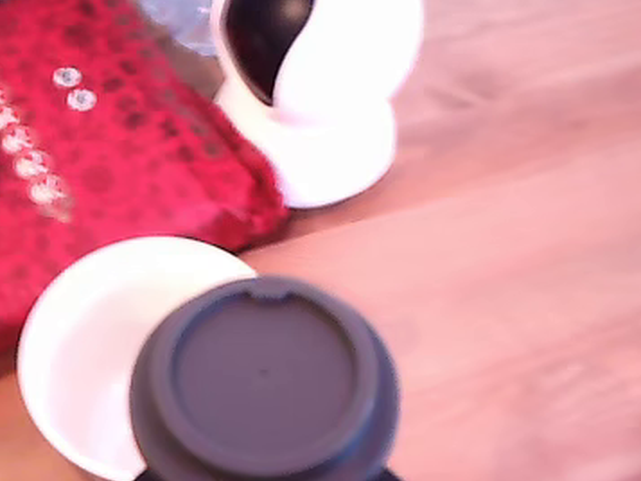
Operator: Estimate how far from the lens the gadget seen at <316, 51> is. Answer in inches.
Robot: That's 11.6 in.
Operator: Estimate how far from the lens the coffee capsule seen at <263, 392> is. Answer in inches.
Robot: That's 3.6 in.
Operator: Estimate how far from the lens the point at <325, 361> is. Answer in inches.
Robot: That's 3.8 in.
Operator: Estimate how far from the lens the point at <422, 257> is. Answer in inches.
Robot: That's 14.3 in.
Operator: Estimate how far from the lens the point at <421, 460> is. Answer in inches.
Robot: That's 12.1 in.
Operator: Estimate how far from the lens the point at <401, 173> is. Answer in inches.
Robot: That's 15.3 in.
